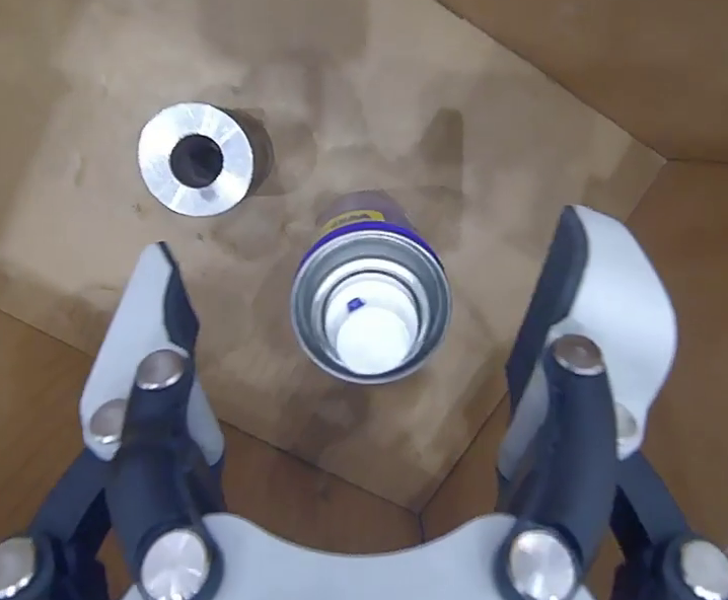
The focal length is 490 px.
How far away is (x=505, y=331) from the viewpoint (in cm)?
24.2

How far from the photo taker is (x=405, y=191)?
21.5cm

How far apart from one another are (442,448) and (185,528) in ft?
0.695

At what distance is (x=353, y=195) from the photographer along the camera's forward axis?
20.9 cm

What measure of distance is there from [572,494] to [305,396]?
0.192m

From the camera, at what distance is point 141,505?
0.071 meters

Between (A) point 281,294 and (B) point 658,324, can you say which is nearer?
(B) point 658,324

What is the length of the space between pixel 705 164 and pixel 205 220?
21.1 cm

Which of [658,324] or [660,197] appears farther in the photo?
[660,197]

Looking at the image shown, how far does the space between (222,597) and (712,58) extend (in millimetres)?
149

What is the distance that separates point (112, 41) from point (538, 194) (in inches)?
7.64

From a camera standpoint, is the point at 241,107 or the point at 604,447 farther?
the point at 241,107

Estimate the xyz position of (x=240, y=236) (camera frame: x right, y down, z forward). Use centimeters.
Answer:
(-5.5, -2.6, 22.0)

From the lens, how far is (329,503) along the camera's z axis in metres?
0.253

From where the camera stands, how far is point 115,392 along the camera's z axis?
0.091 meters

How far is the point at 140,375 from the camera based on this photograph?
3.55 inches

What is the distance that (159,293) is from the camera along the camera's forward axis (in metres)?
0.105

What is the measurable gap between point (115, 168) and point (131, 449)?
16.8 cm

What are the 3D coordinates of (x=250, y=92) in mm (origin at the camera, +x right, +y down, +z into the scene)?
(-49, -84, 196)

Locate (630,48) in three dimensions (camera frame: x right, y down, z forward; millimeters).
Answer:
(79, -73, 131)

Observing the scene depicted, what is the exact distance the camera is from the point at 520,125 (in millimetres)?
204
